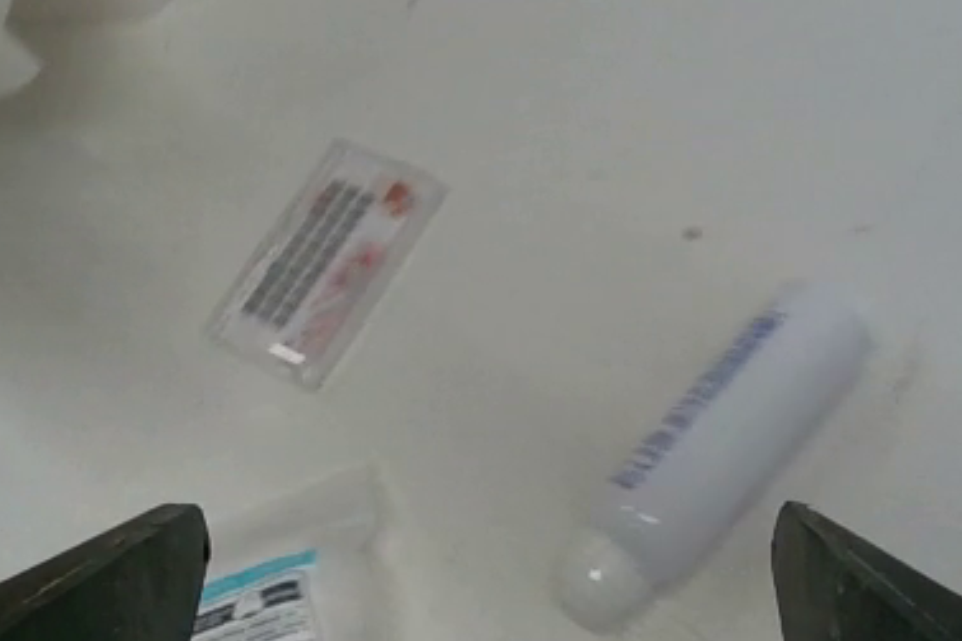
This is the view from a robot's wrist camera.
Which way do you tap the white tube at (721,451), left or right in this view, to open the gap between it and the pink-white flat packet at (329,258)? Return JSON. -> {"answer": "right"}
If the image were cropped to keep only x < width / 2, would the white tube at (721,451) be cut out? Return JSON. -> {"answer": "yes"}
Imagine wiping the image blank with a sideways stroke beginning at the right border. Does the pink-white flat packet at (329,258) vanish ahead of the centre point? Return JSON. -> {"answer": "no"}
